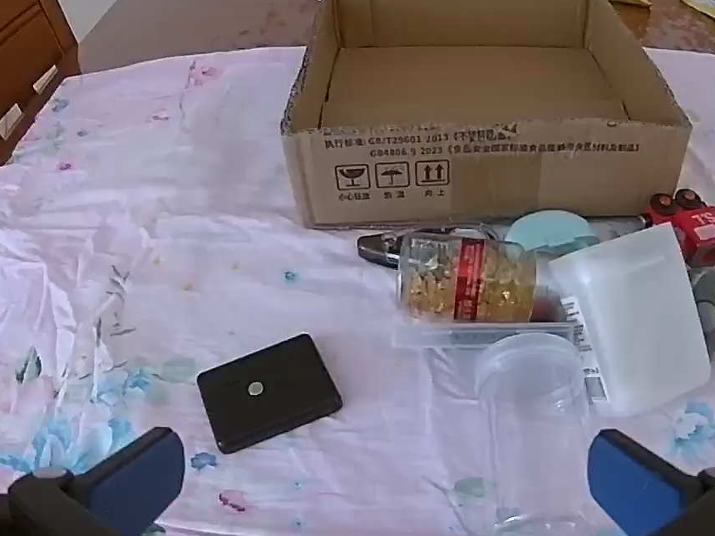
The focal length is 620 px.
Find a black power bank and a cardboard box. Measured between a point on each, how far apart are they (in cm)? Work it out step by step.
Black power bank: at (280, 387), depth ≈ 31.1 cm
Cardboard box: at (493, 102), depth ≈ 47.1 cm
Difference in the image plane ≈ 24.2 cm
Depth difference = 47.1 - 31.1 = 16.0 cm
Straight-line distance = √(difference in the image plane² + depth difference²) = √(24.2² + 16.0²) = 29.0 cm
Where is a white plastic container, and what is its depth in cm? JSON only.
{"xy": [627, 289], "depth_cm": 27.4}
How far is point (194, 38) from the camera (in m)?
0.618
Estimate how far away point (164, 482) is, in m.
0.124
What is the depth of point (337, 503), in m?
0.275
